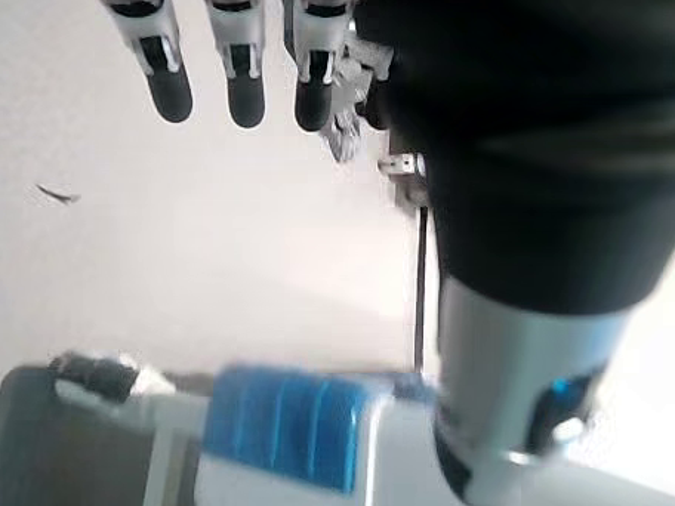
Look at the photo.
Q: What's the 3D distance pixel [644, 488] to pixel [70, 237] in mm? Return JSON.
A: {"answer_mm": 634}
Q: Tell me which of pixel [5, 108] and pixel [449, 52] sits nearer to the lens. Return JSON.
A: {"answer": "pixel [449, 52]"}
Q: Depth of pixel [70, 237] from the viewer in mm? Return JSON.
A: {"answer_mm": 593}
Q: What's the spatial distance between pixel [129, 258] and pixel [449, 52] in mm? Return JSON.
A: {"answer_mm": 684}
